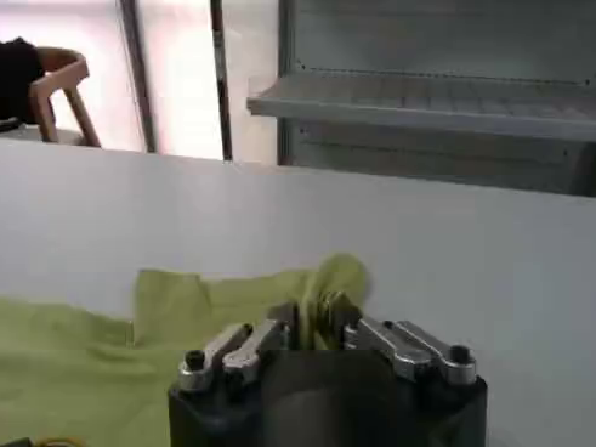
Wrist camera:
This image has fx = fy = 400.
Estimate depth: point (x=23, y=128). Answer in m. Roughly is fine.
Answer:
1.61
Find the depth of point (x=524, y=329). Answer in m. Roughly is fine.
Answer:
0.22
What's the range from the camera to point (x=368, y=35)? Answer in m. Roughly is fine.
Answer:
1.17
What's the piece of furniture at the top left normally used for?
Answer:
It's a chair, so it's for sitting on.
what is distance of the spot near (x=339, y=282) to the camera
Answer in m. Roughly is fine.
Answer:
0.25
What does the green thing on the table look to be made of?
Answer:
Soft fabric
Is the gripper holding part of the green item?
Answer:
Yes, some of the green material is pinched between its fingers.
